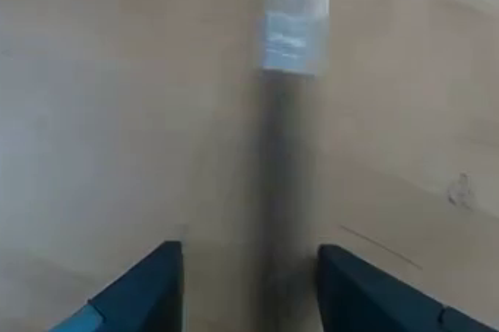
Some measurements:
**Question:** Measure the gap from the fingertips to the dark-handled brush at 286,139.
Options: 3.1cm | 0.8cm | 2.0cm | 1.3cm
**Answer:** 3.1cm

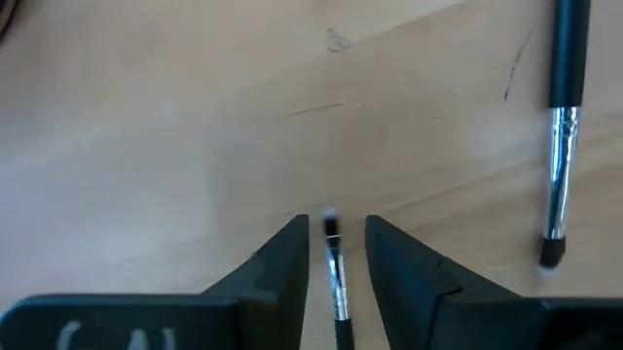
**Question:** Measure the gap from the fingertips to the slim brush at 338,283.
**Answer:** 1.7cm

